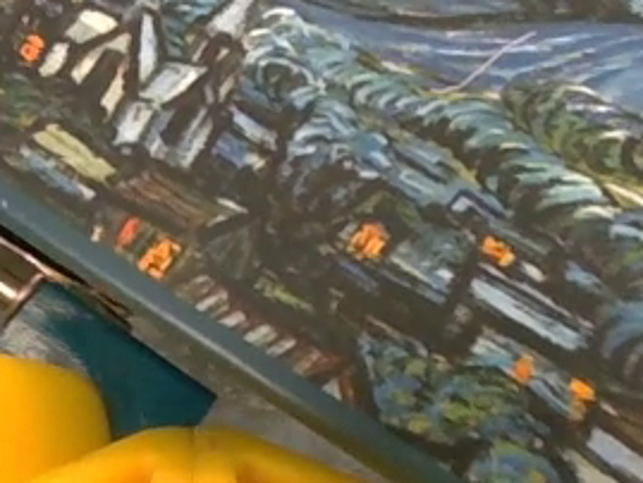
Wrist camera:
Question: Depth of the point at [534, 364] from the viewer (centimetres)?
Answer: 7.9

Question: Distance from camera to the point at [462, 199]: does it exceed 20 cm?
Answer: No

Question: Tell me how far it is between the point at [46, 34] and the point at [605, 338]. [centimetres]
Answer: 5.7

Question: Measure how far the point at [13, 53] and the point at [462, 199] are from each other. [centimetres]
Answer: 4.5

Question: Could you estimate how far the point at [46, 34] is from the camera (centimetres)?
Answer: 8.8

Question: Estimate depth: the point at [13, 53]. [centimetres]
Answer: 8.7

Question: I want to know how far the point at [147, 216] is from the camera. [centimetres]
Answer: 8.3

